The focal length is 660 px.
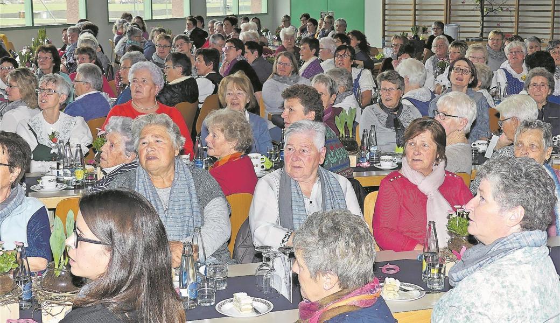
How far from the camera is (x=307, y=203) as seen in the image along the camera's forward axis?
387cm

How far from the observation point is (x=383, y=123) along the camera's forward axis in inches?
243

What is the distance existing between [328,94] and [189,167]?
2.87 metres

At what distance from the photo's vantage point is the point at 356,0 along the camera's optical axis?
2125 centimetres

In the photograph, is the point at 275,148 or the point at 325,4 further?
the point at 325,4

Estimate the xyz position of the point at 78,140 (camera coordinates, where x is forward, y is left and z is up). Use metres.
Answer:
(5.68, 1.72, 0.18)

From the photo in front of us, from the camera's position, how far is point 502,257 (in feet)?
7.43

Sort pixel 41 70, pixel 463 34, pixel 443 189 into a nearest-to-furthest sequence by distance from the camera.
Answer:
pixel 443 189 < pixel 41 70 < pixel 463 34

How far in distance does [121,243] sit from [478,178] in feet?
5.09

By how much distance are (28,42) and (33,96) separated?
1075cm

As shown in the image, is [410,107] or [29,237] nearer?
[29,237]

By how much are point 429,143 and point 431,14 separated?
1665 cm

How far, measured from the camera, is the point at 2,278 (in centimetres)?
278

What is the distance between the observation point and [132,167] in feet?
13.2

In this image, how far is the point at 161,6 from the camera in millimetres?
19766

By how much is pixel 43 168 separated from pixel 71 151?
39 cm

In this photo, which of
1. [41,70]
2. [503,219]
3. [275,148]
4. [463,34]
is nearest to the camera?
[503,219]

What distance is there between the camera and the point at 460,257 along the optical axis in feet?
10.6

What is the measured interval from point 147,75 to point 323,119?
171 cm

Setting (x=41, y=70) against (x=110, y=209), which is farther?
(x=41, y=70)

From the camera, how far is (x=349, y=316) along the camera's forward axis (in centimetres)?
216

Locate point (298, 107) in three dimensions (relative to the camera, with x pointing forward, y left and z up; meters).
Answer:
(5.16, -0.14, 0.42)

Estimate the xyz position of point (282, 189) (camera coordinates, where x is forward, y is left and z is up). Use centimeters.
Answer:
(379, -2, -16)
